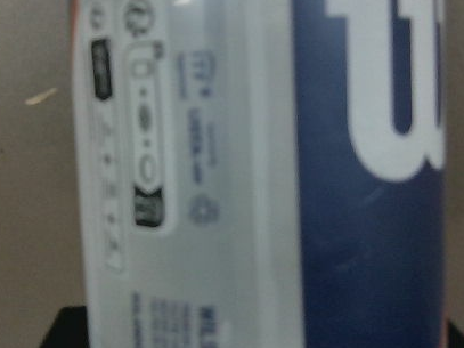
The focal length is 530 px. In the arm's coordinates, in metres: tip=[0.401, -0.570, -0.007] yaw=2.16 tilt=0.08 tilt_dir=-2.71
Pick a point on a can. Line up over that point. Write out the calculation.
Can: pixel (259, 3)
Spot straight below the gripper: (243, 316)
Offset right in the picture ≈ -0.002 m
Offset up in the picture ≈ 0.077 m
Picture right, in the arm's axes = (cos(yaw), sin(yaw)) = (cos(2.16), sin(2.16)) = (-0.556, 0.831)
Picture up, in the arm's axes = (-sin(yaw), cos(yaw)) = (-0.831, -0.556)
Move = offset right × picture right + offset up × picture up = -0.002 × (-0.556, 0.831) + 0.077 × (-0.831, -0.556) = (-0.063, -0.044) m
Goal = tip + move = (0.401, -0.570) + (-0.063, -0.044) = (0.338, -0.614) m
Distance to move = √((-0.063)² + (-0.044)²) = 0.077 m
Lined up to begin with (within 0.02 m)? 0.077 ≥ 0.02, so no
